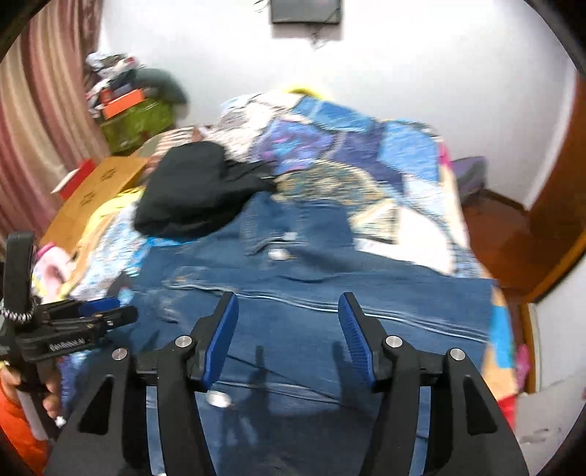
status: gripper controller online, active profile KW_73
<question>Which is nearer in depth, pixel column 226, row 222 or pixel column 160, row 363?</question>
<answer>pixel column 160, row 363</answer>
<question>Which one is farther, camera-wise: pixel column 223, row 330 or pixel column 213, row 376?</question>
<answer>pixel column 223, row 330</answer>
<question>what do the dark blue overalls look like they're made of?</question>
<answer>denim or similar fabric</answer>
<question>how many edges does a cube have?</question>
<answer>12</answer>
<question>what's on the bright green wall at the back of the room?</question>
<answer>the wall is white, not green</answer>
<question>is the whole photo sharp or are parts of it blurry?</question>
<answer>parts are blurry, especially the edges</answer>
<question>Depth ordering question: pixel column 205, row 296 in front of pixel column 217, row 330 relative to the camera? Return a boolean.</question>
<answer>false</answer>
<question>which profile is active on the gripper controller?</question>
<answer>KW_73</answer>
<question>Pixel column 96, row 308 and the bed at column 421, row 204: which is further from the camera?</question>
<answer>bed at column 421, row 204</answer>
